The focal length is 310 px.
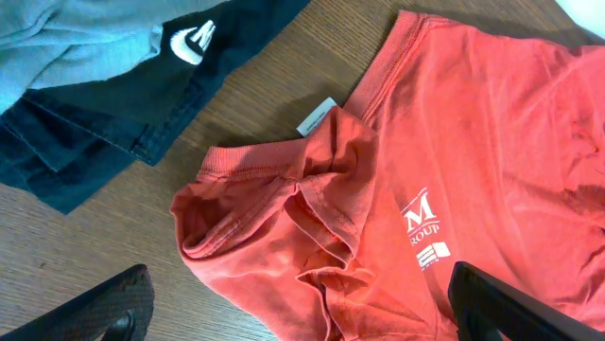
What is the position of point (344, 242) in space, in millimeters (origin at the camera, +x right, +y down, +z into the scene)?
(26, 45, 190)

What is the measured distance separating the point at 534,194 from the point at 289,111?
0.25m

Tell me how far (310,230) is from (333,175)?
0.124ft

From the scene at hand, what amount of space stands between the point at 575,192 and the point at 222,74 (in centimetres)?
35.5

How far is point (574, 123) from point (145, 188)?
37.4 cm

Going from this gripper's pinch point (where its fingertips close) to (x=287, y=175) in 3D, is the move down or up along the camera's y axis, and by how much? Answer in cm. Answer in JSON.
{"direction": "up", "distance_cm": 3.1}

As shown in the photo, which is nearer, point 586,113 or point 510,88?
point 510,88

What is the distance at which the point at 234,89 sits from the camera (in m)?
0.20

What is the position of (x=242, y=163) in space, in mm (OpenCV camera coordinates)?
(-39, -5, 197)

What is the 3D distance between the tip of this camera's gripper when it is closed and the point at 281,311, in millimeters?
145

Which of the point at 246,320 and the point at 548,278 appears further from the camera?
the point at 548,278

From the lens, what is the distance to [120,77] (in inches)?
5.43

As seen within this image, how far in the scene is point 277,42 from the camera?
0.20 m

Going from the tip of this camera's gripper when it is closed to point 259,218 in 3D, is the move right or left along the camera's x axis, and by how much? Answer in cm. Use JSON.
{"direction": "left", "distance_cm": 2.5}

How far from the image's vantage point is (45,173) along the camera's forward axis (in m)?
0.16

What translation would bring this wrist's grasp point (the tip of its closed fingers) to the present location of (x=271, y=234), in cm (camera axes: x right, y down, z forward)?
(-1.9, 0.8, 10.5)

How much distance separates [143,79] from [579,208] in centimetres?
39.7

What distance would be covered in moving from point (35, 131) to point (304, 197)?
141 millimetres

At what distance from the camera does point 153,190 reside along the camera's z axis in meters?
0.19

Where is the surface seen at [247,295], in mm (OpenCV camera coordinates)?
(-39, 86, 213)

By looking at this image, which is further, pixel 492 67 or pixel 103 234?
pixel 492 67

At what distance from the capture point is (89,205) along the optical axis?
7.23 inches

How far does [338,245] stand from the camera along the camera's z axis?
188mm

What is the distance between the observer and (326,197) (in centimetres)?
19.1

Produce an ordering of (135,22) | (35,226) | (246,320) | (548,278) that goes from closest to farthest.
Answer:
(135,22) < (35,226) < (246,320) < (548,278)

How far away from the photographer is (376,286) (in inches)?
9.46

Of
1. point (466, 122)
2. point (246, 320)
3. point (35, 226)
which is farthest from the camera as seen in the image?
point (466, 122)
